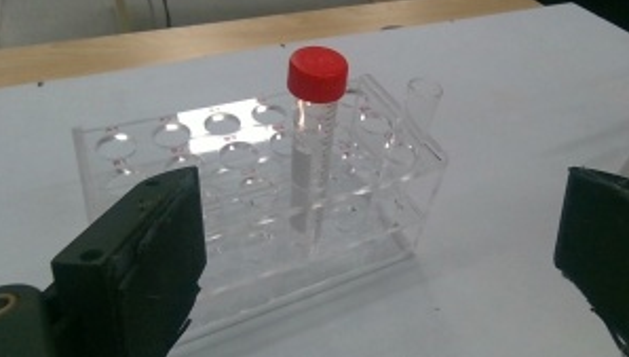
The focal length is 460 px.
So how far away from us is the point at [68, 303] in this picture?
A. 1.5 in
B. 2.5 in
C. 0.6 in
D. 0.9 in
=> B
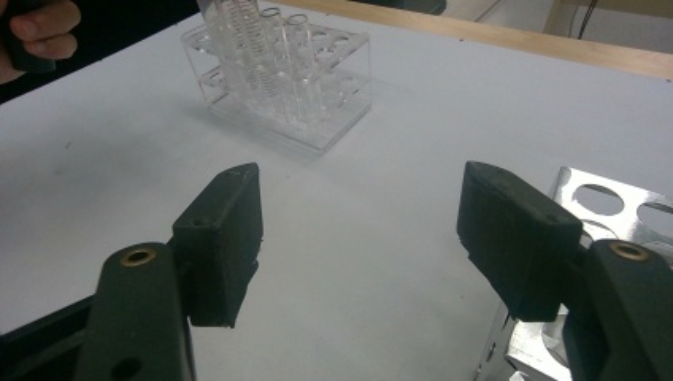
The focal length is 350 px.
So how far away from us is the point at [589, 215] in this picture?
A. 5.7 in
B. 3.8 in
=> A
